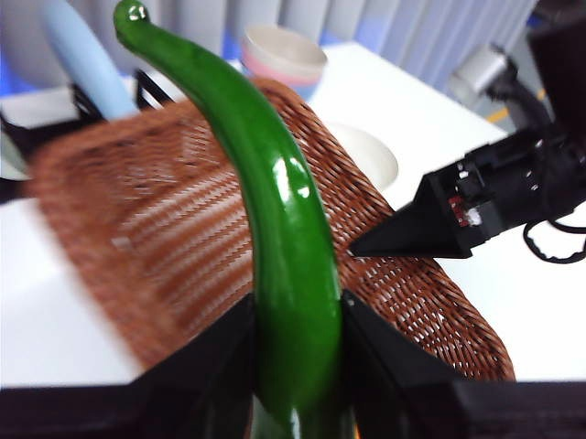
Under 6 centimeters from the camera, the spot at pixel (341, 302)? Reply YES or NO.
NO
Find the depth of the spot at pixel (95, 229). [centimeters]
24.4 centimeters
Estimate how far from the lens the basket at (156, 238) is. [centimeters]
30.2 centimeters
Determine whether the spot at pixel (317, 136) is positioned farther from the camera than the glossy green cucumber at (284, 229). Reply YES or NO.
YES
